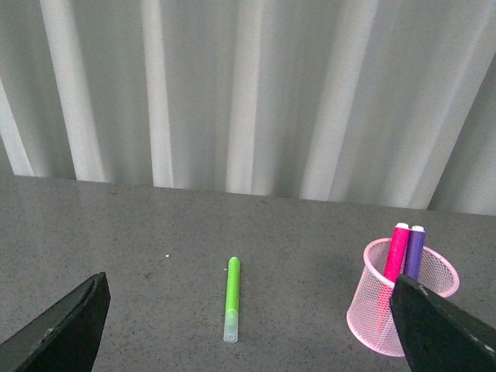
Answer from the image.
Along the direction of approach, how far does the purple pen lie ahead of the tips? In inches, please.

8.6

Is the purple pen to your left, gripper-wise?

No

